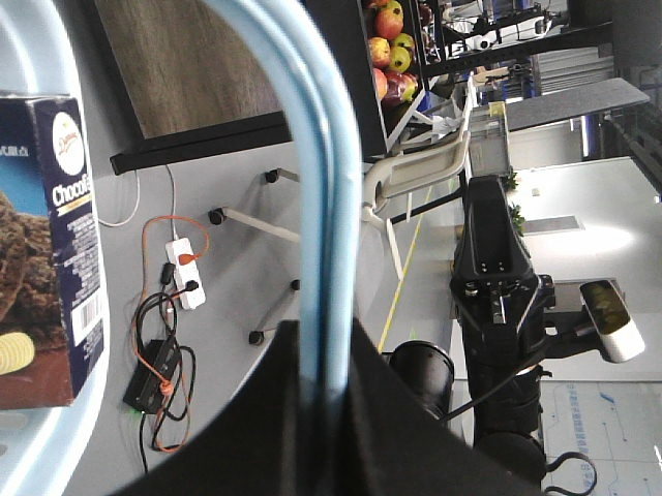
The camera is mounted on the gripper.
Prompt: Give me the direct distance from the handle seen at (331, 186) to the surface at (209, 456).
1) 0.02 m
2) 0.06 m
3) 0.04 m
4) 0.03 m
Response: 3

Prompt: The surface at (380, 28) or the handle seen at (331, 186), farther from camera?
1) the handle seen at (331, 186)
2) the surface at (380, 28)
Response: 2

Prompt: Please verify whether the lens is less than 2 m from the surface at (571, 41).
1) Yes
2) No
Response: 1

Prompt: How far from the camera would you say the cookies seen at (47, 238) is?
1) 0.03 m
2) 0.11 m
3) 0.21 m
4) 0.06 m
Response: 3

Prompt: Of the surface at (209, 456) and the surface at (242, 329), which sits deeper in the scene?
1) the surface at (209, 456)
2) the surface at (242, 329)
Response: 2

Prompt: Let me know the depth of the surface at (246, 330).
1) 1.90 m
2) 2.94 m
3) 4.55 m
4) 7.05 m
Response: 1

